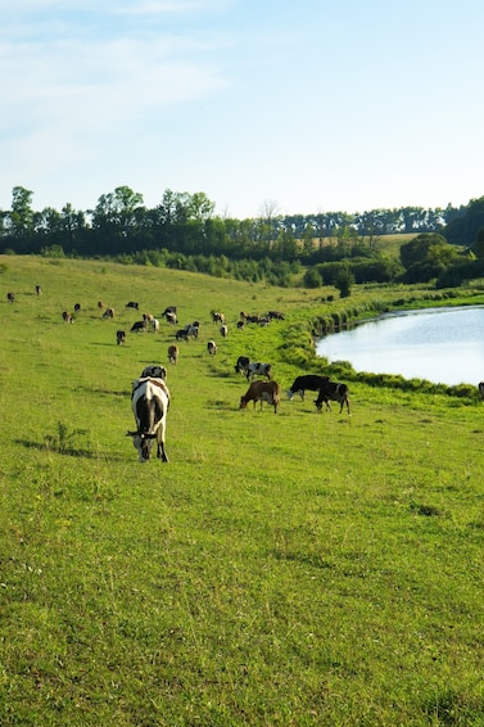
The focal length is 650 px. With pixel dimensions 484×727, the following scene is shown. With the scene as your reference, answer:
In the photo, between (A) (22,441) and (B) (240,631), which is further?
(A) (22,441)

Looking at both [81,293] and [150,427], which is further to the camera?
[81,293]

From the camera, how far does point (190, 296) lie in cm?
7986

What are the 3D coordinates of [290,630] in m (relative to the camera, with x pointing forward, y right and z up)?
(8.77, 0.66, -3.60)

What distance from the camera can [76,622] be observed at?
28.0 ft

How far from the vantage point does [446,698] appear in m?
7.43

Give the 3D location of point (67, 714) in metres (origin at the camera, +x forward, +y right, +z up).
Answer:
(6.82, -1.85, -3.71)

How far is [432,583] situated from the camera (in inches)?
416

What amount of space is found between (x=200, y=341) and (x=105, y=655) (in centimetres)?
4548

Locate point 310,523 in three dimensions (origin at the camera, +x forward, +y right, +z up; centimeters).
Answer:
(1291, 135, -317)

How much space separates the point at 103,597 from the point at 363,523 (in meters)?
6.03

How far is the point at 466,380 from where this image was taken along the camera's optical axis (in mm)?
42886

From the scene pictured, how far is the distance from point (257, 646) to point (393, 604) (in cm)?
259

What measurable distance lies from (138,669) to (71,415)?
52.8 feet

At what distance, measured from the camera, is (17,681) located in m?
7.24

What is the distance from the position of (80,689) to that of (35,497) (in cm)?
633

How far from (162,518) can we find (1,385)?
17.9 metres

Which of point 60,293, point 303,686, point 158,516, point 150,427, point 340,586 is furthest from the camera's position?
point 60,293

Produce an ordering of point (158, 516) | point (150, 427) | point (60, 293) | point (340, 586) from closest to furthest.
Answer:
point (340, 586) → point (158, 516) → point (150, 427) → point (60, 293)

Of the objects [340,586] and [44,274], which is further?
[44,274]

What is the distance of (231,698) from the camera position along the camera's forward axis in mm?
7273

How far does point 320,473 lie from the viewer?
17.4m

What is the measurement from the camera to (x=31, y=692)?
7.07 meters
